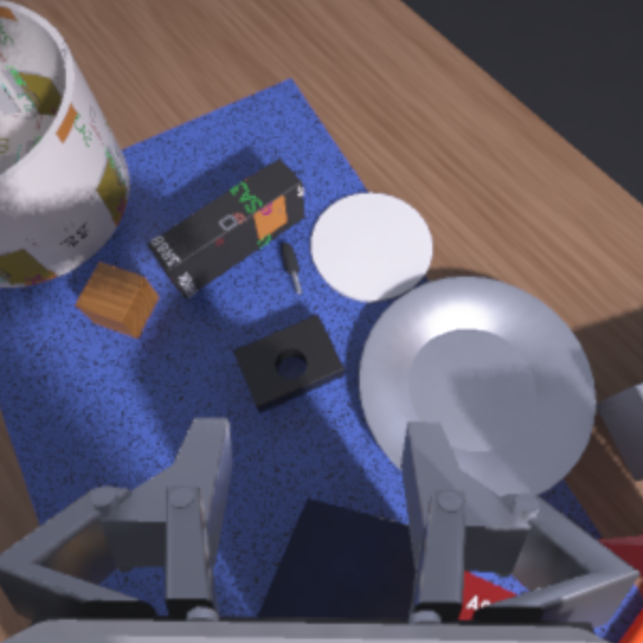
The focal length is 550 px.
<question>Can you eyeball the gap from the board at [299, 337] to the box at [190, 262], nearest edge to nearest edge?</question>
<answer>6 cm</answer>
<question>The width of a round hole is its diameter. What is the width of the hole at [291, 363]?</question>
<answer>2 cm</answer>
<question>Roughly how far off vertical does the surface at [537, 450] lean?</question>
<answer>69 degrees</answer>
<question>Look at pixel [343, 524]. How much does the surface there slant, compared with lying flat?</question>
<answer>75 degrees</answer>
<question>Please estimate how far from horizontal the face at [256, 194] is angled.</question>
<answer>1 degree</answer>
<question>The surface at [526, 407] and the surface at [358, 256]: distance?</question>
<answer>16 cm</answer>
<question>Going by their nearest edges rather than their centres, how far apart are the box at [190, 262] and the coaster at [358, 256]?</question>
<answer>1 cm</answer>
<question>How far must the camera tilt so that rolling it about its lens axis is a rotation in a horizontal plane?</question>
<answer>21 degrees</answer>
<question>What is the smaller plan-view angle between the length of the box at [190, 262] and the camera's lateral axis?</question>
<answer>38 degrees</answer>
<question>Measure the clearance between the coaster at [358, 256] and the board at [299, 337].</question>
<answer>3 cm</answer>
